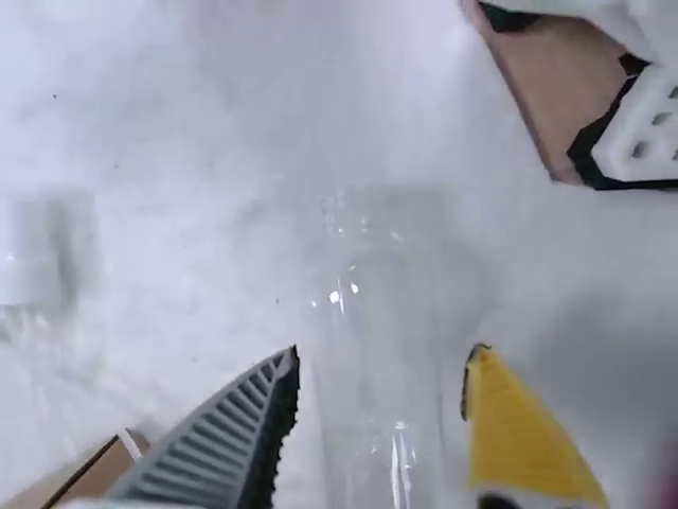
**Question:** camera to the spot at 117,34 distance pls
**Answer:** 162 millimetres

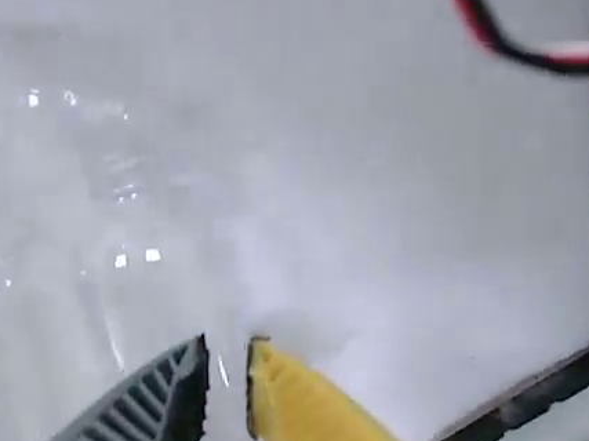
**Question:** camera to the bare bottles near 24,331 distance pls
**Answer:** 199 millimetres

